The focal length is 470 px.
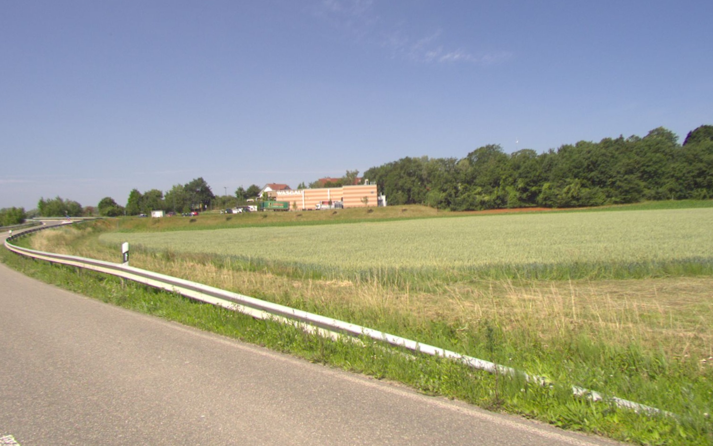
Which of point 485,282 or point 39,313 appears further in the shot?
point 485,282

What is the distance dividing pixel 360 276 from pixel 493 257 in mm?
5559

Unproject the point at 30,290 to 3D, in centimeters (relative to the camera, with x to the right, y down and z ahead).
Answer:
(-892, 181, 1277)

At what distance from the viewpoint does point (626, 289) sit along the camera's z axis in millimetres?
14248

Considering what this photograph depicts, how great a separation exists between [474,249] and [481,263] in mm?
6738

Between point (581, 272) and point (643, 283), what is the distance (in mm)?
1859

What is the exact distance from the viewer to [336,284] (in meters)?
16.8

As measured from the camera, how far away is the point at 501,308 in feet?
38.6

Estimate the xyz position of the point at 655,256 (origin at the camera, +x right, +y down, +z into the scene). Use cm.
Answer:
(1115, 123, 1765)

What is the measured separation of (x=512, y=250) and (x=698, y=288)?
797 cm

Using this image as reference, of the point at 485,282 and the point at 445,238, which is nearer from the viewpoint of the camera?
the point at 485,282

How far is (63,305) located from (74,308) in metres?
0.59

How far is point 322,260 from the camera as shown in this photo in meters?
20.3

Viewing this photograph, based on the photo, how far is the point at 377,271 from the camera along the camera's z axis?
16.1 m

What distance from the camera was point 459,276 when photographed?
16180mm

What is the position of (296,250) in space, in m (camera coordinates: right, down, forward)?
(-3.43, 1.55, 26.99)

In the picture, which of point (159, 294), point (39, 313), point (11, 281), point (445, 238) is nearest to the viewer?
point (39, 313)

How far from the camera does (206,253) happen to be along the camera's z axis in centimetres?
2661

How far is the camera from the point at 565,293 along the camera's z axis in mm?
13953

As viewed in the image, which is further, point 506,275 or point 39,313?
point 506,275

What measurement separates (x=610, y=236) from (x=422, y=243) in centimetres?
1022

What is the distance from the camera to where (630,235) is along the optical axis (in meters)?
26.1

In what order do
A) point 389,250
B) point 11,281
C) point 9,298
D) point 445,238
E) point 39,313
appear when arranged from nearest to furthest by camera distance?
point 39,313 < point 9,298 < point 11,281 < point 389,250 < point 445,238
